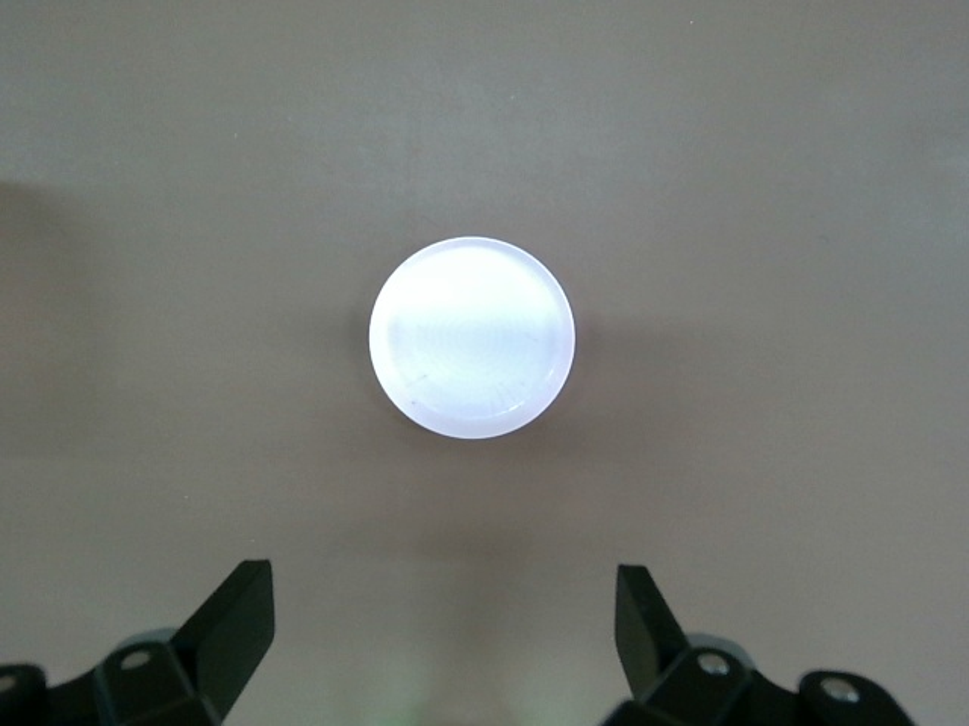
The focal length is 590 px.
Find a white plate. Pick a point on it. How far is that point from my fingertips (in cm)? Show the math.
Where the fingertips would meet: at (449, 578), depth: about 16.4 cm
White plate: at (473, 338), depth: about 54.3 cm
Forward = object depth - fingertip depth = 54.3 - 16.4 = 37.9 cm
Right of the fingertips: about -0.3 cm
Down from the fingertips: about -8.5 cm
Distance = sqrt(forward^2 + right^2 + down^2) = sqrt(37.9^2 + (-0.3)^2 + (-8.5)^2) = 38.8 cm
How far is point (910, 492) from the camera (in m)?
0.585
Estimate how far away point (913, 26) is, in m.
0.488
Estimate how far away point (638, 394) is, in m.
0.560
